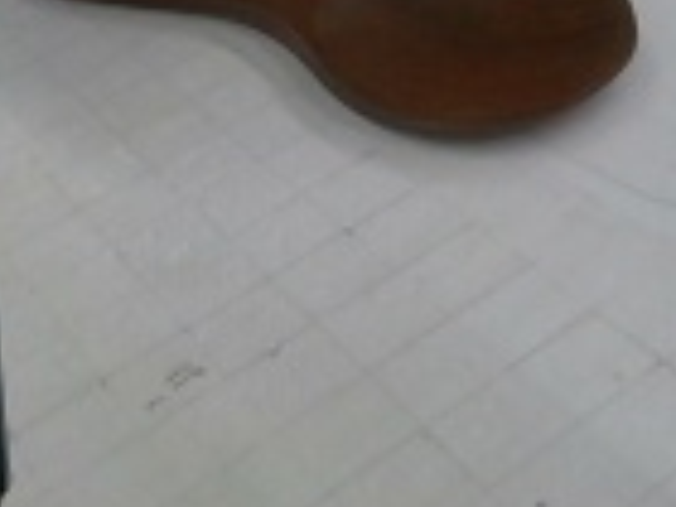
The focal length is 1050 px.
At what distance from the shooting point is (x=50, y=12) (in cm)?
36.2

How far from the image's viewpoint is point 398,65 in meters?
0.29

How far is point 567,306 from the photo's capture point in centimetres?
23.6

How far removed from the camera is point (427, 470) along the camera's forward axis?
211 millimetres

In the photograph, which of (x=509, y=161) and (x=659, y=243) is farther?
(x=509, y=161)

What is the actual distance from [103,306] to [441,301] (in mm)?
82

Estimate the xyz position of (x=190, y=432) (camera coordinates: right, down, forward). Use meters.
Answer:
(-0.032, 0.039, 0.224)

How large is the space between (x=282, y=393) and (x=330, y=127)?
9.2 cm

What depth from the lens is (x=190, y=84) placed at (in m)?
0.32

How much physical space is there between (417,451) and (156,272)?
0.280 ft

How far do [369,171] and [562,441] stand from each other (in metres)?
0.10

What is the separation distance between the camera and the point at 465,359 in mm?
229

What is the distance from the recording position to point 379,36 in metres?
0.30

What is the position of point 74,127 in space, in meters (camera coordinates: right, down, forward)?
(-0.079, -0.037, 0.310)

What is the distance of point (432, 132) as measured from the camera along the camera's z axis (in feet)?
0.94

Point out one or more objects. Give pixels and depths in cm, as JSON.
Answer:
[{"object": "dark spoon", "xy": [383, 16], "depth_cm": 30.6}]
